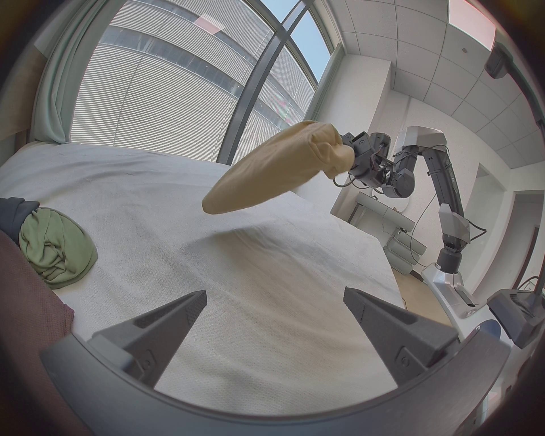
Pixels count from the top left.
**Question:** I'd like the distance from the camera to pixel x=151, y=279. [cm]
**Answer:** 14.1 centimeters.

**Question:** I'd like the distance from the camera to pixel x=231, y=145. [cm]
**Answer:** 130.1 centimeters.

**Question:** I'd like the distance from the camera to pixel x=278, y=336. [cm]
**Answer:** 14.7 centimeters.

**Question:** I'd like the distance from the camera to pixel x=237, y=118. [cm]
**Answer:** 122.8 centimeters.

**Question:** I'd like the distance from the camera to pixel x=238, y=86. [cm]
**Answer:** 109.5 centimeters.

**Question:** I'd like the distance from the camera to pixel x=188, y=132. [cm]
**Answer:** 101.1 centimeters.

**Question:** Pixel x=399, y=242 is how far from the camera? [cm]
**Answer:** 179.7 centimeters.

